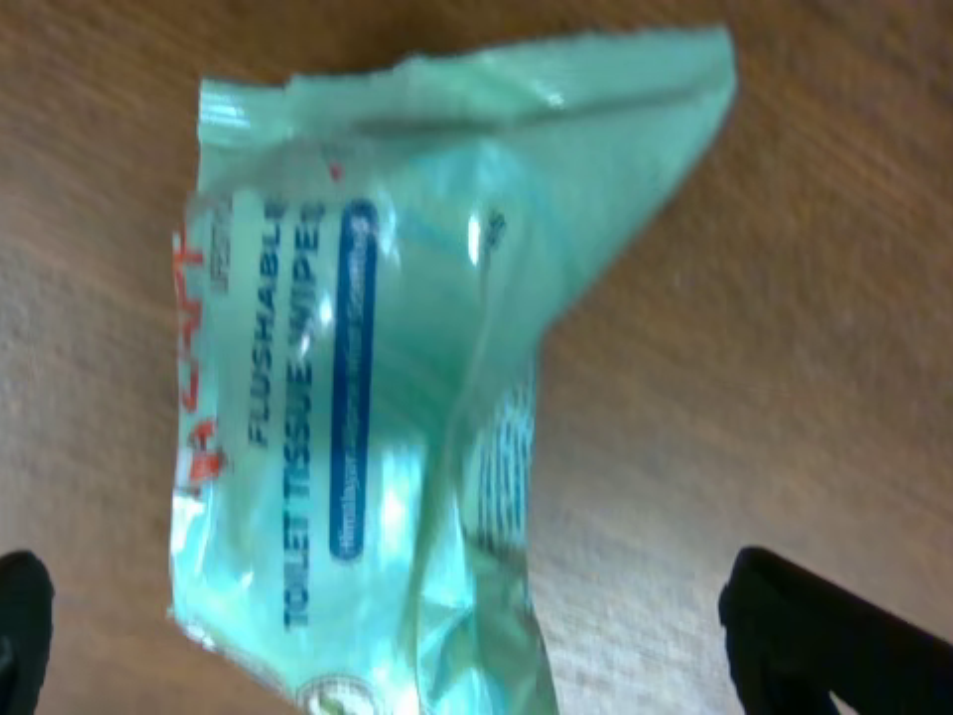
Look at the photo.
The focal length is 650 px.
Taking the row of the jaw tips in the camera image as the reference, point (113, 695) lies below it.
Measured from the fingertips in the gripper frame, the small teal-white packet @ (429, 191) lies 0 centimetres to the right, 6 centimetres up and 0 centimetres forward.
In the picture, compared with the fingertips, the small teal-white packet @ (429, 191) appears higher.
